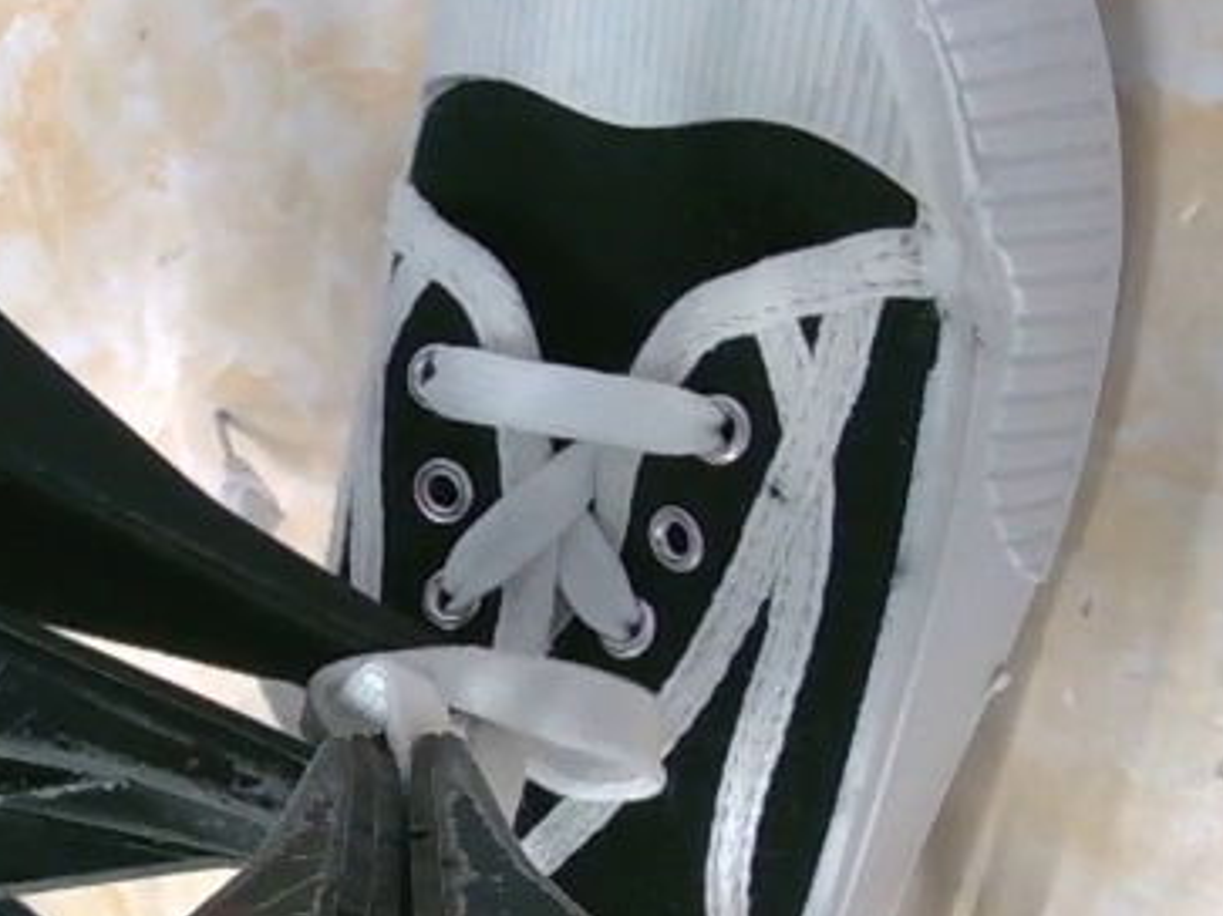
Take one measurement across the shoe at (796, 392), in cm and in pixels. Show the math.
Actual size ~ 9.3 cm
Opposite edges: (382, 316), (1088, 447)
Size in the image = sqrt((1088 - 382)**2 + (447 - 316)**2) = 718 px
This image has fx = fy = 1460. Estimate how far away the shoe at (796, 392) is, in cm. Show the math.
Depth = focal length * actual size / size in the image = 1460 * 9.3 / 718 = 18.9 cm
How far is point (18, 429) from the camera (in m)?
0.157
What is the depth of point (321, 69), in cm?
26.9
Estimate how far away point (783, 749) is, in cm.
18.0
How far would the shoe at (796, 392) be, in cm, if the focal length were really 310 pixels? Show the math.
Depth = focal length * actual size / size in the image = 310 * 9.3 / 718 = 4.0 cm
